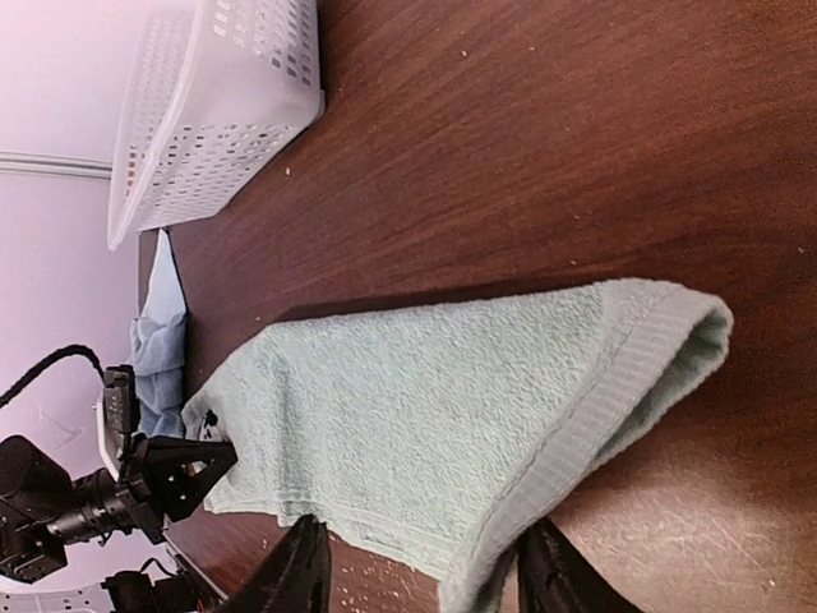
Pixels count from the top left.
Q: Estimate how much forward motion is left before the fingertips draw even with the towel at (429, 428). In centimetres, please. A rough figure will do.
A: Around 9 centimetres
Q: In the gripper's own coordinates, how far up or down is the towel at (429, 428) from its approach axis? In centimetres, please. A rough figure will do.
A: 4 centimetres down
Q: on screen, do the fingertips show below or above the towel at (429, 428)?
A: Below
